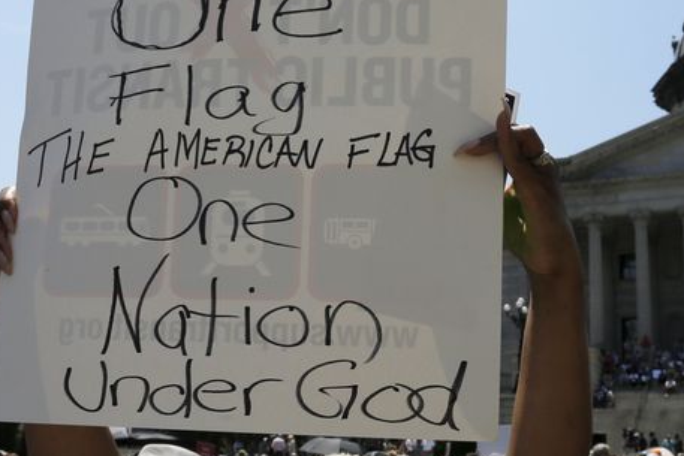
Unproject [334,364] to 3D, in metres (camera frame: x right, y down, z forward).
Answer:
(-0.02, 0.29, 1.85)

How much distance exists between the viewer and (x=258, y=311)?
195cm

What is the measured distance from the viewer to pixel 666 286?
161 ft

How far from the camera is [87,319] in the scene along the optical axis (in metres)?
2.05

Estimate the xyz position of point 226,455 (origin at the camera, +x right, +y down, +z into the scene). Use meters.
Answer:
(-4.98, 9.86, 38.49)

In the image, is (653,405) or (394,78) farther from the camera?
(653,405)

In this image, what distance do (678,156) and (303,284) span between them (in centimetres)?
4891

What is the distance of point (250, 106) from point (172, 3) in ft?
1.16

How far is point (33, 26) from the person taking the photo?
2.35 metres

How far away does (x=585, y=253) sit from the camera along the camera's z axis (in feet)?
165

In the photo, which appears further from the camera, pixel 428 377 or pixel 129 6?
pixel 129 6

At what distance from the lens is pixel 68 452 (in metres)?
2.09

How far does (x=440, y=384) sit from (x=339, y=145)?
59 cm

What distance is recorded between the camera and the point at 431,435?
67.3 inches

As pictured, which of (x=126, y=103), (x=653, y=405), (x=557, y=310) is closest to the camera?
(x=557, y=310)

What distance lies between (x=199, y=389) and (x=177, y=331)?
0.15 m

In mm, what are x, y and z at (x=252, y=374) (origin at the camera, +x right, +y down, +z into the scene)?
(-191, 314, 1904)

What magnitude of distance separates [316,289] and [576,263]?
555mm

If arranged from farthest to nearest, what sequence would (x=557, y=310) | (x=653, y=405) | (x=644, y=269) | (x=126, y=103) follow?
(x=644, y=269) → (x=653, y=405) → (x=126, y=103) → (x=557, y=310)

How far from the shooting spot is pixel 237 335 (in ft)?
6.39

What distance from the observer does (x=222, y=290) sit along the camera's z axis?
6.51ft

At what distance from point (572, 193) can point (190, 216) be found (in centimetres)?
4829

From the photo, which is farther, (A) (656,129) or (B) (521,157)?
(A) (656,129)
